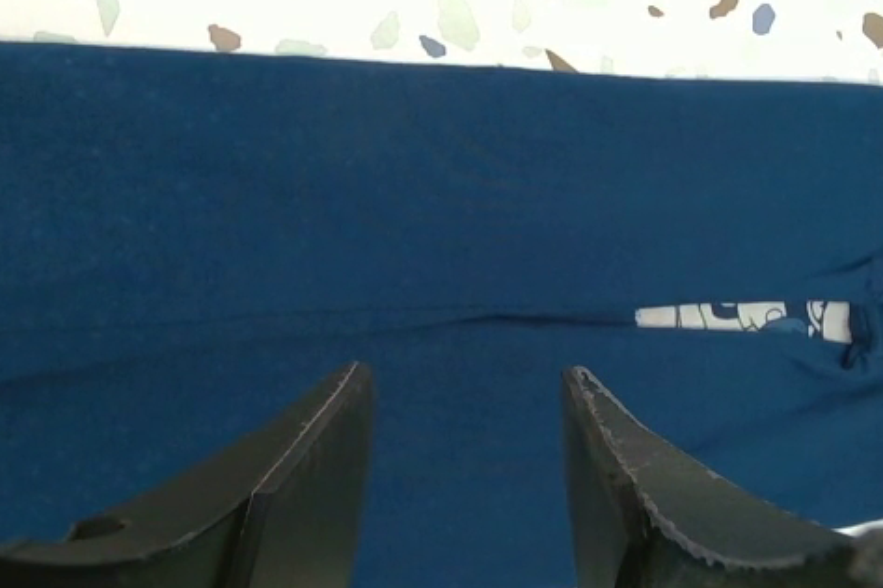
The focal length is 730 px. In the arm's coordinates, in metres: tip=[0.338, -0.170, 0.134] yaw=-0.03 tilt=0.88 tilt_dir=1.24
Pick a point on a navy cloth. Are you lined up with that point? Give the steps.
Navy cloth: at (457, 198)
Spot straight below the gripper: (362, 324)
Error right in the image ~ 0.035 m
Error up in the image ~ 0.045 m
Image right, in the arm's axes = (cos(yaw), sin(yaw)) = (cos(-0.03), sin(-0.03)) = (1.000, -0.030)
Image up, in the arm's axes = (-sin(yaw), cos(yaw)) = (0.030, 1.000)
Move = error right * image right + error up * image up = 0.035 * (1.000, -0.030) + 0.045 * (0.030, 1.000) = (0.036, 0.044) m
New position = tip + move = (0.338, -0.170) + (0.036, 0.044) = (0.374, -0.126) m
Length of the move = sqrt(0.036**2 + 0.044**2) = 0.057 m
Lined up (within 0.02 m)? 0.057 >= 0.02, so no
